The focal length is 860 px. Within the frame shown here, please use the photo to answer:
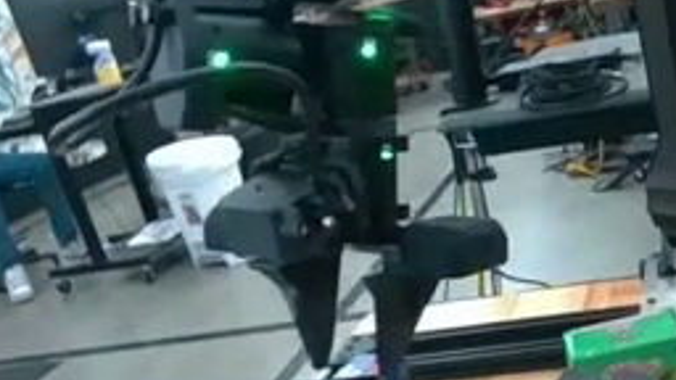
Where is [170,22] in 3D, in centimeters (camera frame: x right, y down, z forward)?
(-8.0, -8.3, 46.6)

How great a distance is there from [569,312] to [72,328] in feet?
12.048

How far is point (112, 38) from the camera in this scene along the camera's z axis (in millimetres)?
5002

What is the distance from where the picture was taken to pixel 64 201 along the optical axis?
16.277 feet

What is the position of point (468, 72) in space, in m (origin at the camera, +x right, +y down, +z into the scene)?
(0.191, -0.168, 1.232)

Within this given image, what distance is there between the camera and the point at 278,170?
490 mm

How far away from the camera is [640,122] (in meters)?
1.067

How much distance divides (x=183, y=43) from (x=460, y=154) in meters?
0.846

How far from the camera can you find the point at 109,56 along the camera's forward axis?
474.4 cm

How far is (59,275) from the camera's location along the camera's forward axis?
4.843 metres

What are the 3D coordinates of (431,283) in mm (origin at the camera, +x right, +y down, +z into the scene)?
(57, 56, 507)

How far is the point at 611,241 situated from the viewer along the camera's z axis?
3171mm

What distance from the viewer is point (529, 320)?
79.3 centimetres

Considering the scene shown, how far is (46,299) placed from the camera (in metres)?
4.678

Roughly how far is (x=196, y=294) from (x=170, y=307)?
0.136m
